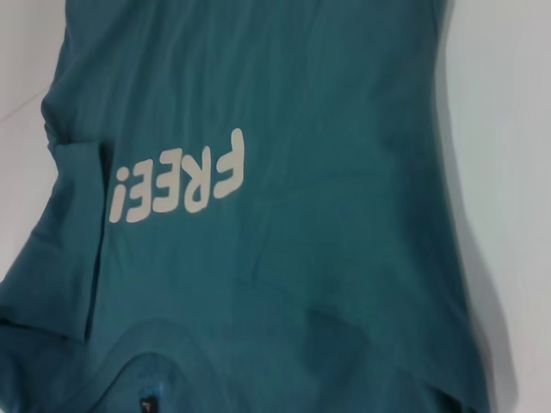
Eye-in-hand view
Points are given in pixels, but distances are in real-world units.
The spot at pixel (22, 174) and the spot at pixel (350, 109) sit about 503 millimeters from each other.
The segment joining the spot at pixel (524, 208) and the spot at pixel (415, 240) has a length of 51 millimeters.
Of the spot at pixel (232, 153) and the spot at pixel (415, 240), the lower depth value goes to the spot at pixel (415, 240).
The camera is separated from the spot at pixel (350, 109) by 303 millimeters.
From the viewpoint of this photo, the spot at pixel (524, 208) is 234 millimeters away.
In this image, the depth of the spot at pixel (309, 401) is roughly 285 millimeters.
A straight line from the spot at pixel (54, 323) to the spot at pixel (309, 401) would be 311 millimeters long.
